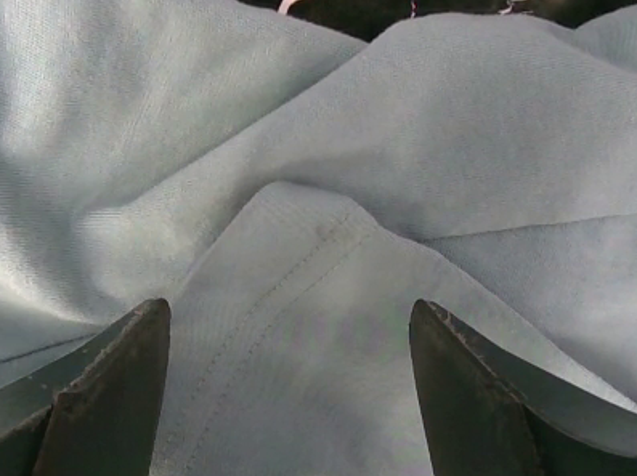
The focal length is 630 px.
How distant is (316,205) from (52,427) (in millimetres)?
83

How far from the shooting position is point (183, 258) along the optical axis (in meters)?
0.16

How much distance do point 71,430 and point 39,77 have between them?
0.270ft

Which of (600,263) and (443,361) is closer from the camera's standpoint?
(443,361)

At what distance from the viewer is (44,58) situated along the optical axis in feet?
0.43

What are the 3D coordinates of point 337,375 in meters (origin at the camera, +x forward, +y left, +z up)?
(0.163, -0.005, -0.036)

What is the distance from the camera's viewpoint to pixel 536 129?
13.7 centimetres

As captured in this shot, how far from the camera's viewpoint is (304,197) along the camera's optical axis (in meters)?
0.15

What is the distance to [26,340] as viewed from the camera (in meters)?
0.16

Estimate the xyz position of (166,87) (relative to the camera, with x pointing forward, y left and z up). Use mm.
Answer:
(143, 35, 35)

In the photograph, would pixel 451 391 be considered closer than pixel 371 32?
Yes

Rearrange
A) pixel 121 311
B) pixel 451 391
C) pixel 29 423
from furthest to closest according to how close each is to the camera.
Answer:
pixel 121 311 > pixel 451 391 > pixel 29 423

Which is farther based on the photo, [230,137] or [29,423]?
[230,137]

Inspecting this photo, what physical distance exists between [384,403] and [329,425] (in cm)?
1.5

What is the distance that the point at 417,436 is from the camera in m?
0.17

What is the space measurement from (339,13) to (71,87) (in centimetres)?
6.5

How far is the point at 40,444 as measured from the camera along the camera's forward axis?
7.4 cm

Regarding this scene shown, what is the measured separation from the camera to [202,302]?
0.513ft

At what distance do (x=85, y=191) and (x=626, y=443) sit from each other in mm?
127

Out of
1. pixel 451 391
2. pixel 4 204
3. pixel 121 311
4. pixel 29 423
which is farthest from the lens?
pixel 121 311

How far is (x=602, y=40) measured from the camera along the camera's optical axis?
0.473 feet

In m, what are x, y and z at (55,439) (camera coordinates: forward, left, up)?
(0.079, 0.033, -0.026)

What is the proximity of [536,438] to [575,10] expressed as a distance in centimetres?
12.0
